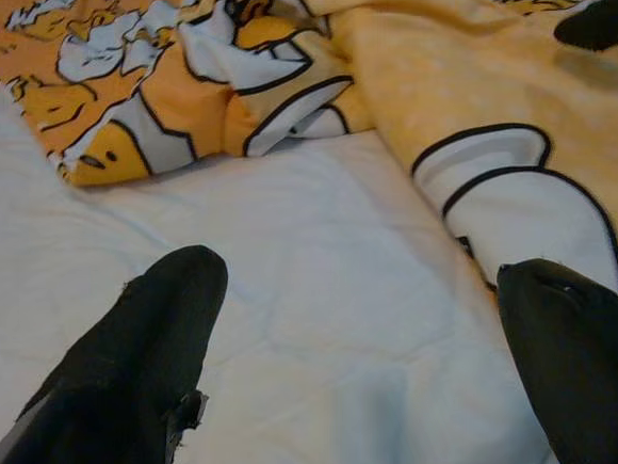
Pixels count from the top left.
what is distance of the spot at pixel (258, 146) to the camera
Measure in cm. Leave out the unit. 40
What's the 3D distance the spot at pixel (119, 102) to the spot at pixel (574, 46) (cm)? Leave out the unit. 44
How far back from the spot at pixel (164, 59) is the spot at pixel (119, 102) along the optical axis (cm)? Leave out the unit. 9
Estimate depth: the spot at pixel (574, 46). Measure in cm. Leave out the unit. 29
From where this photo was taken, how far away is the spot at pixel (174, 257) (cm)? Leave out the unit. 9
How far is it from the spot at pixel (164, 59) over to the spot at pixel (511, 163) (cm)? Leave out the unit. 31
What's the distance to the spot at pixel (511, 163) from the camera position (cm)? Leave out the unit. 28
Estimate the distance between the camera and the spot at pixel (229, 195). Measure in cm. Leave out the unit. 38
